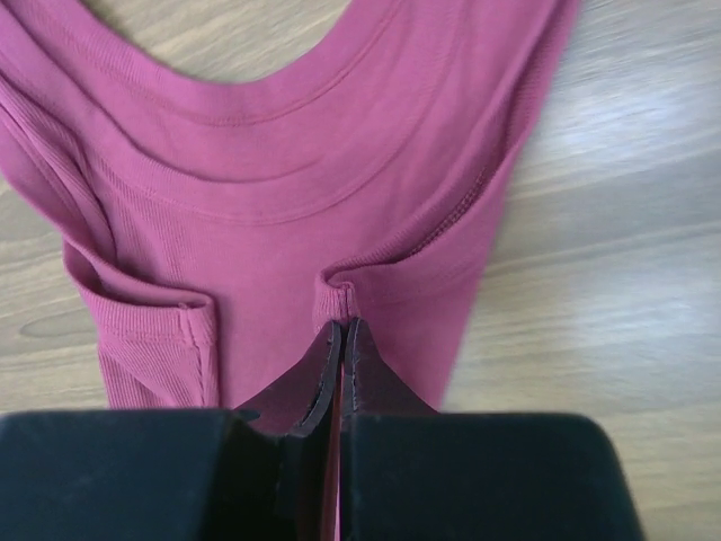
* **the surface at [312, 267] observed depth:** 20.7cm
* **more remote of the surface at [46, 356] and the surface at [232, 237]:** the surface at [46, 356]
* **depth at the surface at [18, 144]:** 22.3cm
* **depth to the surface at [105, 389]:** 26.7cm
* **the surface at [112, 361] z-depth:** 24.3cm
* **camera range to the surface at [222, 259]:** 22.0cm
